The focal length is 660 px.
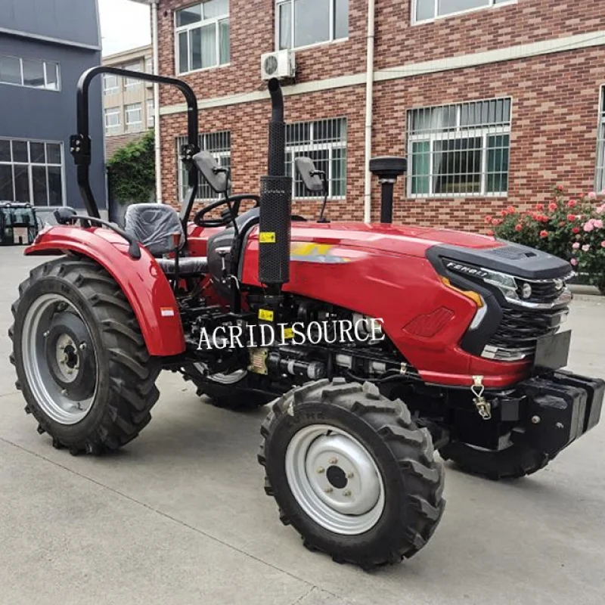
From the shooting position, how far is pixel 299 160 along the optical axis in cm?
377

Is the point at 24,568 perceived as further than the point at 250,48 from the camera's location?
No

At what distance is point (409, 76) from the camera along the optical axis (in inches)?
471

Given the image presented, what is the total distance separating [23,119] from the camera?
24031mm

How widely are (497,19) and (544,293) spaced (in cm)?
954

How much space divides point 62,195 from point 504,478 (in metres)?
24.7

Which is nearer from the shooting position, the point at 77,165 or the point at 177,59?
the point at 77,165

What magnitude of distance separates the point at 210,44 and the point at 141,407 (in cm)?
1333

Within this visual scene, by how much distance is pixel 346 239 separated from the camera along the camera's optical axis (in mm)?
3066

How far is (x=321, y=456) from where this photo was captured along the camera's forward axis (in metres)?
2.74

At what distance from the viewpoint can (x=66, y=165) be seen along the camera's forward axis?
2519 centimetres

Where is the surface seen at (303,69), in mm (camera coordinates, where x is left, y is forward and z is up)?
(-23, 13414, 4707)

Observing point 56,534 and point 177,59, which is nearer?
point 56,534

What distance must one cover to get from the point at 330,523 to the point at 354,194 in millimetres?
10647

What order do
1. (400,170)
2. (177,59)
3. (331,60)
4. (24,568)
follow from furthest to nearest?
(177,59) > (331,60) > (400,170) > (24,568)

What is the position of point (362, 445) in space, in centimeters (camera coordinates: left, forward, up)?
(-23, 257, -56)

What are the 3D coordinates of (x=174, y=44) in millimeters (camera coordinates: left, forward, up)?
(3072, 15883, 6171)

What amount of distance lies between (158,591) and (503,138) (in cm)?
1014

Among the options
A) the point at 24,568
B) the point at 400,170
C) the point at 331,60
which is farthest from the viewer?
the point at 331,60

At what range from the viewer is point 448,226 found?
11.9m

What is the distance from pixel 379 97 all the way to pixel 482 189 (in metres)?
2.71

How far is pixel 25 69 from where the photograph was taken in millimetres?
24047

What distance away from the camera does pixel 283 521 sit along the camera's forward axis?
284 cm
